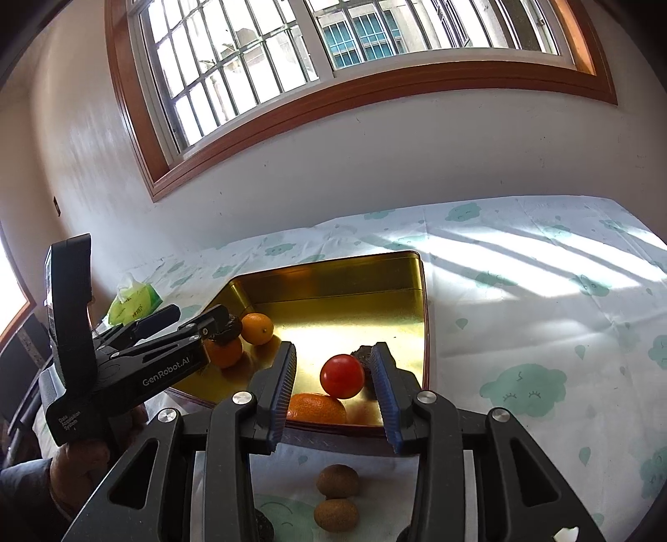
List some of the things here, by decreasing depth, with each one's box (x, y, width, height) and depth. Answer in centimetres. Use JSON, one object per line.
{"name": "orange fruit", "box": [241, 313, 33, 32], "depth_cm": 25.2}
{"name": "orange fruit", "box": [203, 337, 40, 32], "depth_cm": 24.1}
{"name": "dark brown fruit", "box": [351, 345, 24, 53], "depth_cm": 18.7}
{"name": "red tomato", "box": [320, 354, 45, 45], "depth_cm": 15.8}
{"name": "orange fruit", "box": [287, 393, 60, 31], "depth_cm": 14.6}
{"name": "dark brown fruit", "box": [316, 464, 43, 35], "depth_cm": 11.6}

